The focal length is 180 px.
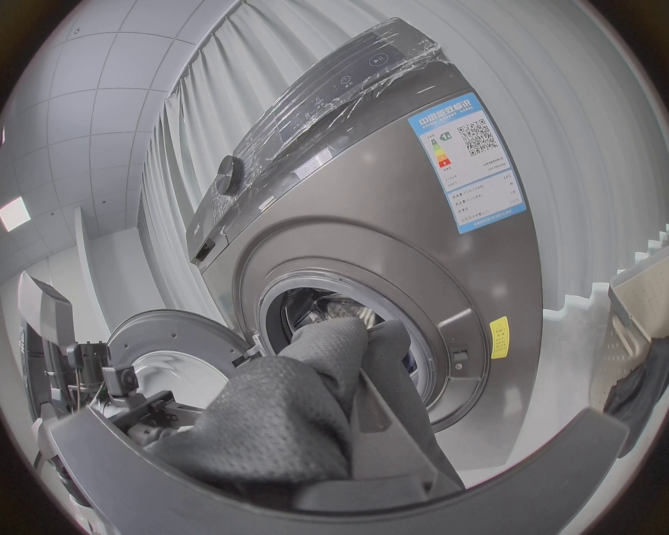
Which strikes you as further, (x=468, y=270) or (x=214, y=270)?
(x=214, y=270)

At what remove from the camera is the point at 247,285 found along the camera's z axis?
32.2 cm

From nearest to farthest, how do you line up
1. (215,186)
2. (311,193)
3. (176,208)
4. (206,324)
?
(311,193)
(215,186)
(206,324)
(176,208)

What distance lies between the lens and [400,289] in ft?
0.63

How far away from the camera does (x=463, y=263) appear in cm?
14.3

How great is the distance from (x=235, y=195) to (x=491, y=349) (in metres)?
0.38

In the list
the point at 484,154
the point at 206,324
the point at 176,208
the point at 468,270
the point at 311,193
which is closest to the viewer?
the point at 484,154

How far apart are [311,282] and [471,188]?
0.20m

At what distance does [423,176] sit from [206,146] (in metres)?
1.51

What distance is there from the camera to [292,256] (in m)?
0.24

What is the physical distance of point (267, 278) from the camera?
11.29 inches

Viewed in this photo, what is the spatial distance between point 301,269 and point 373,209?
0.13m

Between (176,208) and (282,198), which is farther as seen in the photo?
(176,208)

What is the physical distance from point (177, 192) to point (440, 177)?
1798mm

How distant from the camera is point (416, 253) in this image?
0.554 ft

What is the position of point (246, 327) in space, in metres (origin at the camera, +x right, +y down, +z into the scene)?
(-0.204, 0.138, 0.380)

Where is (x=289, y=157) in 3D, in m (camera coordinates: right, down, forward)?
(-0.051, -0.122, 0.178)

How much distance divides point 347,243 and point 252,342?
34.8cm

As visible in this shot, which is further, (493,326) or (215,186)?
(215,186)

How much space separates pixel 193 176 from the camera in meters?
1.11

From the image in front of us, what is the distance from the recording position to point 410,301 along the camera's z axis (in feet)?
0.62

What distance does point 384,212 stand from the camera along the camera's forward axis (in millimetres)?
161

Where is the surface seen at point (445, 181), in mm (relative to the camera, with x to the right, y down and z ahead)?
(91, -72, 128)
